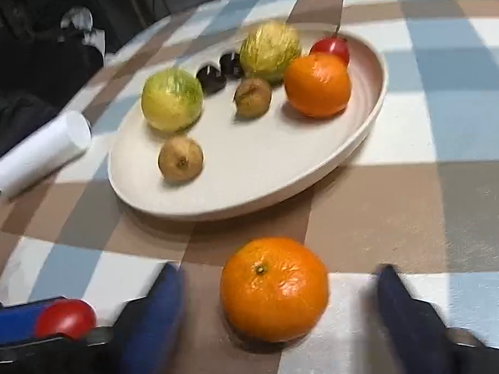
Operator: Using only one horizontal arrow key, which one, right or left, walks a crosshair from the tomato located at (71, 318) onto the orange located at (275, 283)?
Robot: right
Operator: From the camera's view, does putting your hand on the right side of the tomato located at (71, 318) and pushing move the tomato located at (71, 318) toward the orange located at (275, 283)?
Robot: no
